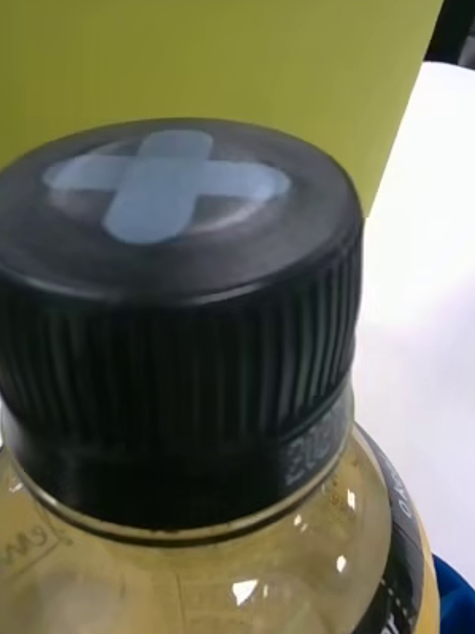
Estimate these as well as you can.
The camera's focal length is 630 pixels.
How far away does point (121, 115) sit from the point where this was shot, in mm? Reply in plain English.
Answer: The camera is 162mm from point (121, 115).
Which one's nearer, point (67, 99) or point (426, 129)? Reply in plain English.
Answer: That would be point (67, 99).
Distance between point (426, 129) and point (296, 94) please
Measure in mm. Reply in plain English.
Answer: Somewhere around 455mm.
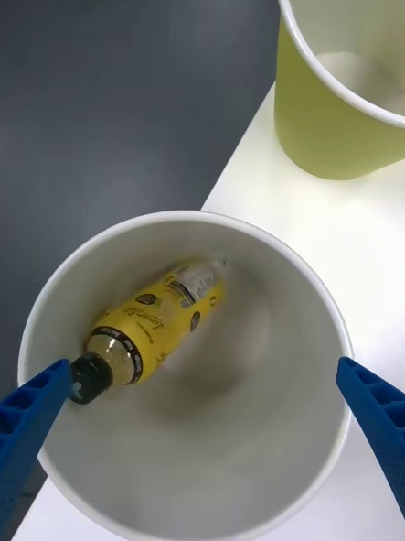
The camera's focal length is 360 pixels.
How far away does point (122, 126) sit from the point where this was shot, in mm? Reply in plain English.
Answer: The camera is 457mm from point (122, 126).
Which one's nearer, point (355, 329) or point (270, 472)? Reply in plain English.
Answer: That would be point (270, 472).
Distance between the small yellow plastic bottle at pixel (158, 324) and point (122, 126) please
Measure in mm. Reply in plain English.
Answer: Somewhere around 286mm.
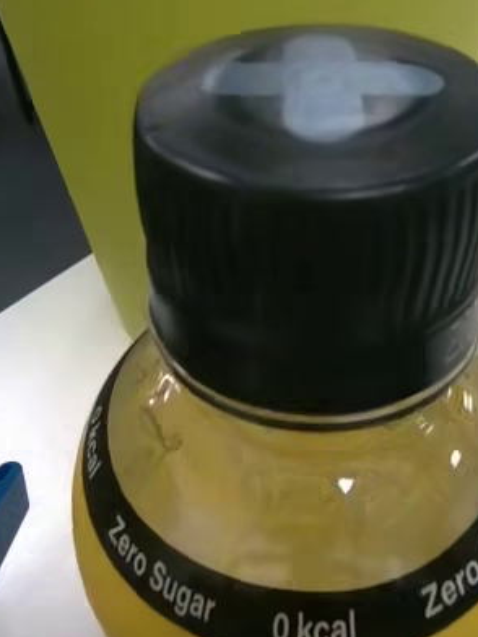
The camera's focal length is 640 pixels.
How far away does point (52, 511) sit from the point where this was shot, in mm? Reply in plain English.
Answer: The camera is 252mm from point (52, 511).
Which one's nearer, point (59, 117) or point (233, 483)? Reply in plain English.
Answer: That would be point (233, 483).
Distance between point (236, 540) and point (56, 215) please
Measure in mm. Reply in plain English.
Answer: Somewhere around 1631mm.
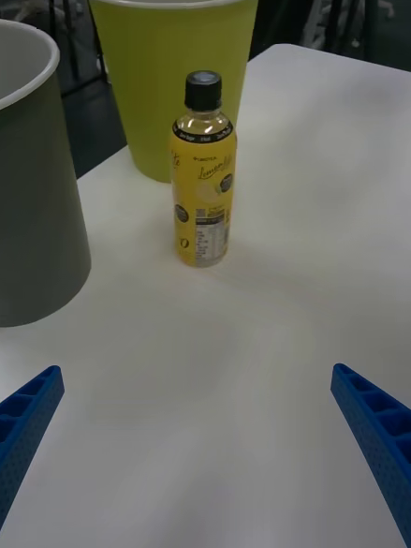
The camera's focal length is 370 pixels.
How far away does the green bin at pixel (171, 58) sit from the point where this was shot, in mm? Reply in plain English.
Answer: The camera is 389mm from the green bin at pixel (171, 58).
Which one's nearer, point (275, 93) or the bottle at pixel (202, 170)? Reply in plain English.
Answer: That would be the bottle at pixel (202, 170).
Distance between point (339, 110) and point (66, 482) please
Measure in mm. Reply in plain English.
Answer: Somewhere around 713mm.
